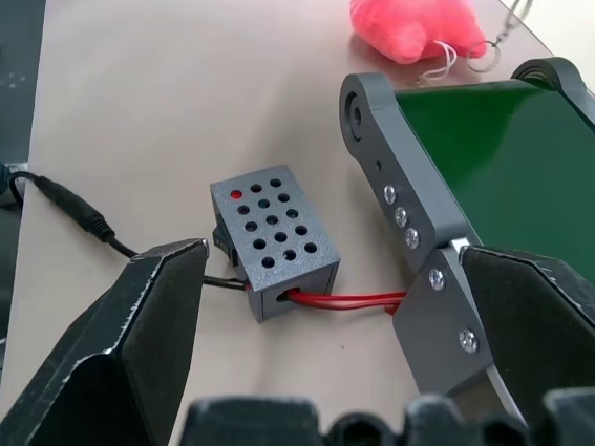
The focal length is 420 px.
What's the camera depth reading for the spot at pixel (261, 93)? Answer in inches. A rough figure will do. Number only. 11
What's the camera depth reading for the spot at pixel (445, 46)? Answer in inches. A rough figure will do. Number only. 11
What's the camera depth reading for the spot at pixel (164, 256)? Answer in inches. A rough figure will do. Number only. 3
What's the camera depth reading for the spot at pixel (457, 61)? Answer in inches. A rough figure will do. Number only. 13
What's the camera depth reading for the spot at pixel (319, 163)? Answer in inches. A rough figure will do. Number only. 10
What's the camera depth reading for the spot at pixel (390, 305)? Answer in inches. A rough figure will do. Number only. 8
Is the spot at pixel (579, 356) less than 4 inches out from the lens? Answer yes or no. yes
